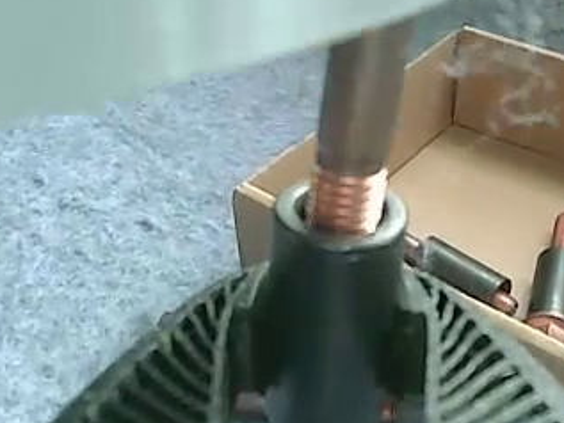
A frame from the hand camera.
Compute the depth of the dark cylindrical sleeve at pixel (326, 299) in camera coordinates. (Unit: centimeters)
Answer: 10.8 centimeters
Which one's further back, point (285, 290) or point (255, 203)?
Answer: point (255, 203)
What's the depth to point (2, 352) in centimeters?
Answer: 28.4 centimeters
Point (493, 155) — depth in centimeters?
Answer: 35.1 centimeters
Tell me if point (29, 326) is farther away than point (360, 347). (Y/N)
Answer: Y
